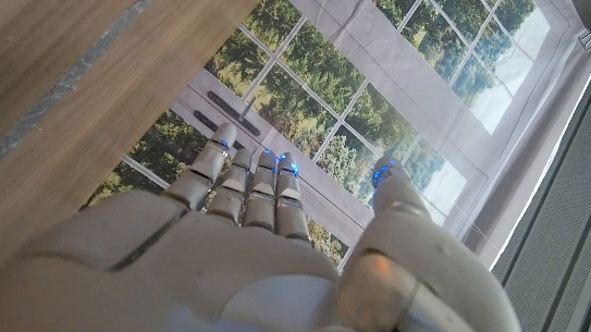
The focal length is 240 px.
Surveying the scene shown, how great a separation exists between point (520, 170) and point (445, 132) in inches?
10.73

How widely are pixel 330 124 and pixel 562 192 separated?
1491 mm

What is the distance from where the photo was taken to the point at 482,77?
677 mm

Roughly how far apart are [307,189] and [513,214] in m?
0.599

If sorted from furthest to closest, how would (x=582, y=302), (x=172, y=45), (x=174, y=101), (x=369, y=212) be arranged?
1. (x=582, y=302)
2. (x=369, y=212)
3. (x=174, y=101)
4. (x=172, y=45)

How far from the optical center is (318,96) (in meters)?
0.558

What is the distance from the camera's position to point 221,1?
365 millimetres

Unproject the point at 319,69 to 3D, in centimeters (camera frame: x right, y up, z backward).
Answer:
(5.5, 20.3, -55.7)

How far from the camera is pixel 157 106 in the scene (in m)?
0.419

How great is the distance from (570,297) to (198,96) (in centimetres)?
158.7

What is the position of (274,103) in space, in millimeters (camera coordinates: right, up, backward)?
(-45, 123, -529)

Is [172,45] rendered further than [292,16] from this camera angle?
No

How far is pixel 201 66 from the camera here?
478mm

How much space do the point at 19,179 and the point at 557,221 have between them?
182.8 centimetres

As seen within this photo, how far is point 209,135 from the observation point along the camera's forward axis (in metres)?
0.492

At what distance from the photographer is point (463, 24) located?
2.166ft

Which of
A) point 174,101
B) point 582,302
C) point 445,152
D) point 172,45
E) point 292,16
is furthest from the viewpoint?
point 582,302

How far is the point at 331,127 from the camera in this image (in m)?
0.566

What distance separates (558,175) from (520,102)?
0.996 metres

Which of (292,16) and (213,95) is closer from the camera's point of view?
(213,95)

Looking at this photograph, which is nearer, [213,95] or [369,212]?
[213,95]

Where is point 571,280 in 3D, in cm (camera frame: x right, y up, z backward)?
(119.6, -45.8, -103.3)

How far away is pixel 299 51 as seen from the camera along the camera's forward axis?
0.545m
